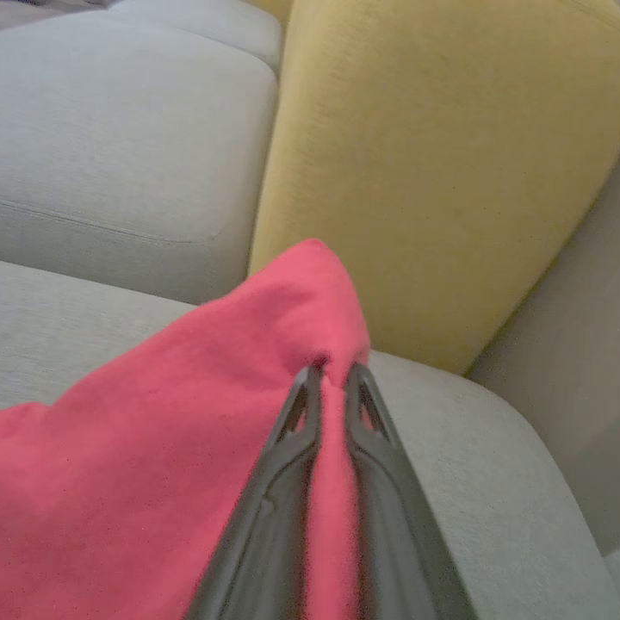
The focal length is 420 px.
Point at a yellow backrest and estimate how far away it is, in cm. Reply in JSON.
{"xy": [460, 100], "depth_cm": 33.2}
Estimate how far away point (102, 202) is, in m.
0.466
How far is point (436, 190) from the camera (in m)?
0.376
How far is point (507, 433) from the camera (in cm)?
37.4
